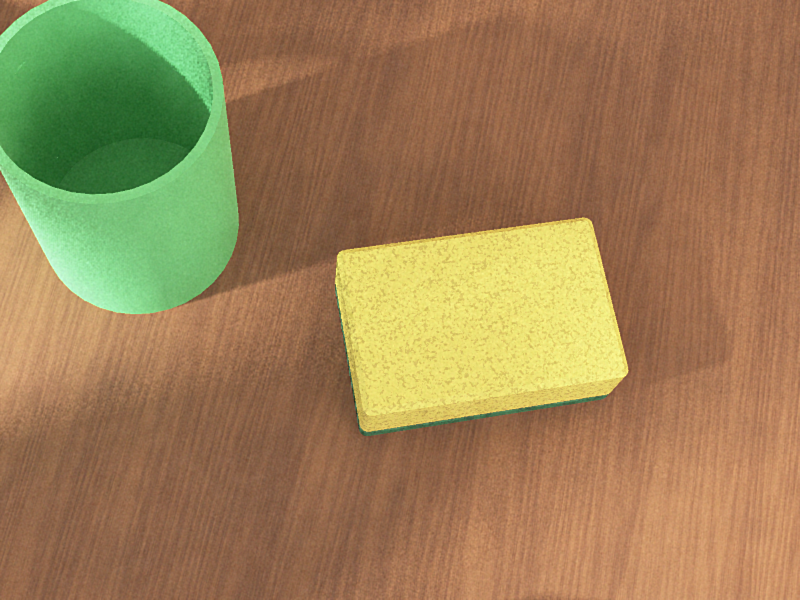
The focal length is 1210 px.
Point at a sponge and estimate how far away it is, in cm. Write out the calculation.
Location: (477, 325)
Endpoints: (344, 344), (611, 303)
Apparent size = √((611 - 344)² + (344 - 303)²) = 270 px
Actual size ≈ 9.3 cm
Depth = focal length · actual size / apparent size = 1210 · 9.3 / 270 = 41.7 cm
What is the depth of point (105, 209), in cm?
34.9
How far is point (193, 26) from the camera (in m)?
0.367
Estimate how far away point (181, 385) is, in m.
0.428
